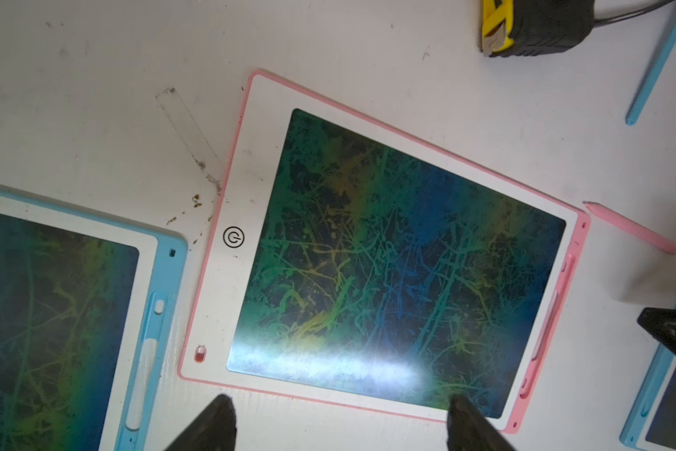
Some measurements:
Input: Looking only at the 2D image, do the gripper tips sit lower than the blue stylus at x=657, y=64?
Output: Yes.
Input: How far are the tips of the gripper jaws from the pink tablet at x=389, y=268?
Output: Around 4.9 in.
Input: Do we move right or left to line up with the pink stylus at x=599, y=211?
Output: Right.
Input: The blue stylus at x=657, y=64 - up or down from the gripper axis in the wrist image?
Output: Up.
